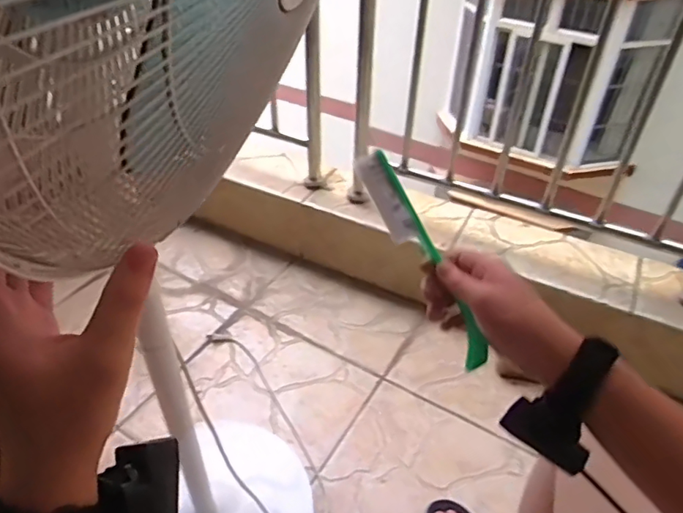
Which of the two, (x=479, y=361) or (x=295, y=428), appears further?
(x=295, y=428)

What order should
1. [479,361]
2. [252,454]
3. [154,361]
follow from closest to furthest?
[479,361] < [154,361] < [252,454]

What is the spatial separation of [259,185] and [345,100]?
379mm

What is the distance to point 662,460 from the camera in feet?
1.377

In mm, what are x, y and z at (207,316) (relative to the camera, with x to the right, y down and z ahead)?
(-377, 170, 1477)

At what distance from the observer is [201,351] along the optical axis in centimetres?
136.8

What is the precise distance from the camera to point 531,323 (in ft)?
1.469

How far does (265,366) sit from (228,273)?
1.271ft

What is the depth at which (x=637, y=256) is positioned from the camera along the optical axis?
53.83 inches

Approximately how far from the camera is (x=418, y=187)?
162.8 cm

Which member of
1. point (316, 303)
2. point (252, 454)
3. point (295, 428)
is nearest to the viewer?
point (252, 454)

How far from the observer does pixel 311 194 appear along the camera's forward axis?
1549 mm

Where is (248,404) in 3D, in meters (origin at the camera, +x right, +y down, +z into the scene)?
(-0.220, 0.351, 1.241)

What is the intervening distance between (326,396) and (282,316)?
300 millimetres

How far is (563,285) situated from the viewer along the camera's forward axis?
130.9cm

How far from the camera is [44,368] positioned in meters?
0.248

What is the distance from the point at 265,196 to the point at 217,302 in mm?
342

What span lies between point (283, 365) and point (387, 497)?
0.421m

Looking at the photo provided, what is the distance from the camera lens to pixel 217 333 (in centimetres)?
141.6

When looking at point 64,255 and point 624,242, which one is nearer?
point 64,255

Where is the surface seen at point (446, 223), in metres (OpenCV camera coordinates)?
(0.290, -0.090, 1.445)

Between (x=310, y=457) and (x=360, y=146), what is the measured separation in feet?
2.713

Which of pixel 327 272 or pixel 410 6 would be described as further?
pixel 327 272
